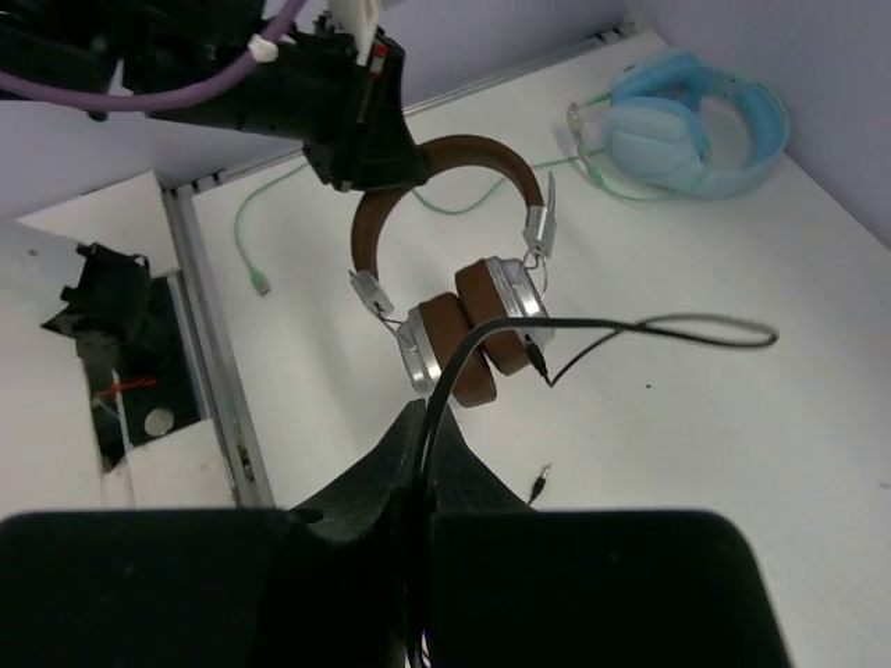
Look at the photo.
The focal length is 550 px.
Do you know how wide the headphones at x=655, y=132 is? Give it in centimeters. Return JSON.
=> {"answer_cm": 20.1}
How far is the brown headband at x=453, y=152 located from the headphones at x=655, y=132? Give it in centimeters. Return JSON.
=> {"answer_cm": 29.6}
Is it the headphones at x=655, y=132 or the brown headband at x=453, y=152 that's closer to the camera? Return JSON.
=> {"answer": "brown headband"}
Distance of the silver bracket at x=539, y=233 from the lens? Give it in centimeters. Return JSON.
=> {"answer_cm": 37.2}
